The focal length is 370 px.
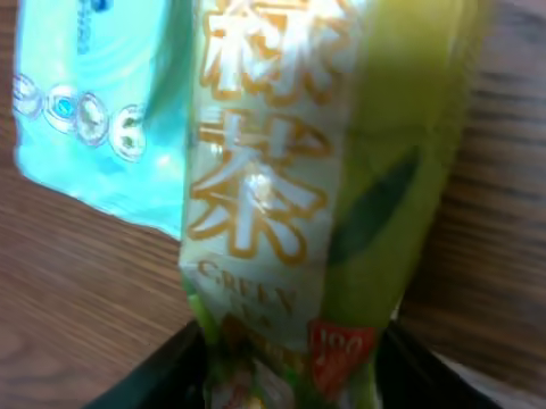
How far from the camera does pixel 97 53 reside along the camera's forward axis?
100mm

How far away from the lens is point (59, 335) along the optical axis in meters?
0.173

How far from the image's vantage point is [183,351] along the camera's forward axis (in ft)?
0.247

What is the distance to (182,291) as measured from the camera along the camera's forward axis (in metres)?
0.136

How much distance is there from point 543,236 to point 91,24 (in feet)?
0.413

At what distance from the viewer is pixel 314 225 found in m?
0.061

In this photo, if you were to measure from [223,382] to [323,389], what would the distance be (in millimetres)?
21

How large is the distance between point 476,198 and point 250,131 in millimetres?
62

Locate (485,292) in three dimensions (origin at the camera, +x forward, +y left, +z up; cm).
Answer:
(9.1, -5.4, -2.3)

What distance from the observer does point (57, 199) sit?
0.161m

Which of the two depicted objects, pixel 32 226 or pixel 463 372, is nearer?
pixel 463 372

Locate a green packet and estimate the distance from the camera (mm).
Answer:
(307, 170), 59 mm

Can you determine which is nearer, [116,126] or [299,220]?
[299,220]

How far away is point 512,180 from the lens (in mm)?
85

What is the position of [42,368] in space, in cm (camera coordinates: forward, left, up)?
(18.3, 11.1, -7.9)

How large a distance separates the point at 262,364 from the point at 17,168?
0.157 meters

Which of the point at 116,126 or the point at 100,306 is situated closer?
the point at 116,126

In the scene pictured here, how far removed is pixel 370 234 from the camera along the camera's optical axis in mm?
63
